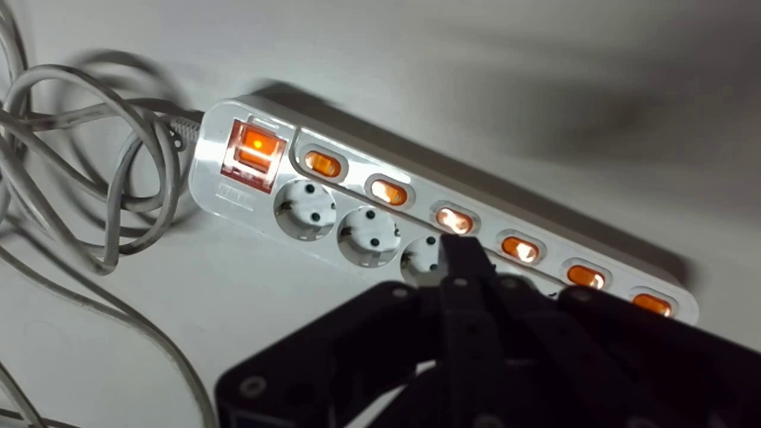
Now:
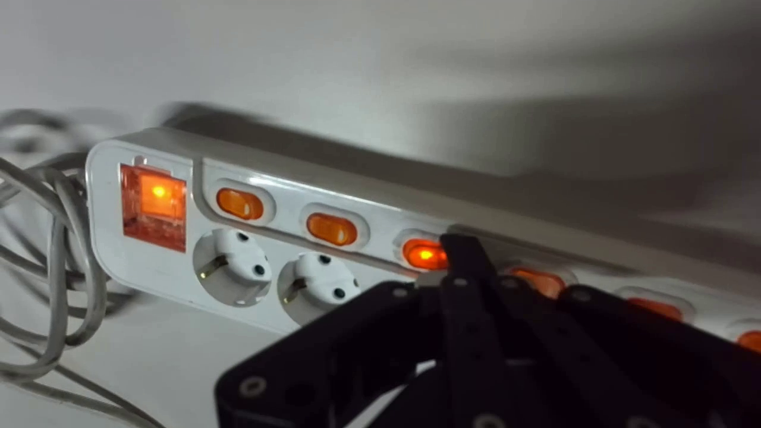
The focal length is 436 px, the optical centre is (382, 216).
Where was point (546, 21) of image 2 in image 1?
[550, 81]
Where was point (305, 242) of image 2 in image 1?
[366, 199]
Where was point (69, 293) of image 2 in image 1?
[122, 212]
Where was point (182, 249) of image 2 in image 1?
[267, 191]
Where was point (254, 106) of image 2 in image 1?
[331, 93]
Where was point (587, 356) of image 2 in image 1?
on the gripper
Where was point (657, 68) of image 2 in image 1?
[610, 125]
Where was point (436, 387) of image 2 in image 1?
on the gripper
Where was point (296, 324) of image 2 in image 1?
[343, 258]
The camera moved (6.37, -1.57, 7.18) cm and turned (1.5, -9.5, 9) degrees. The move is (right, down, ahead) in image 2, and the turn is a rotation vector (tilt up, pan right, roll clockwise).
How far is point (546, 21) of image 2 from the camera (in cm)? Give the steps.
Same point in image 1: (550, 81)
Lens distortion: small
Without the rotation = (550, 81) rotated by (-1.5, 9.5, -9) degrees = (612, 51)
Disparity in x = 612 − 546 = 66 px
Pixels from centre = 612 − 382 = 230 px
Depth = (focal length × move right − pixels from centre × move ahead) ÷ disparity = (436 × 6.37 − 230 × 7.18) ÷ 66 = (2777.32 − 1651.4) ÷ 66 = 1125.92 ÷ 66 = 17.1 cm
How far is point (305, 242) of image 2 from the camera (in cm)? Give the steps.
Same point in image 1: (366, 199)
Lens distortion: small
Without the rotation = (366, 199) rotated by (-1.5, 9.5, -9) degrees = (437, 207)
Disparity in x = 437 − 305 = 132 px
Pixels from centre = 437 − 382 = 55 px
Depth = (focal length × move right − pixels from centre × move ahead) ÷ disparity = (436 × 6.37 − 55 × 7.18) ÷ 132 = (2777.32 − 394.9) ÷ 132 = 2382.42 ÷ 132 = 18.0 cm
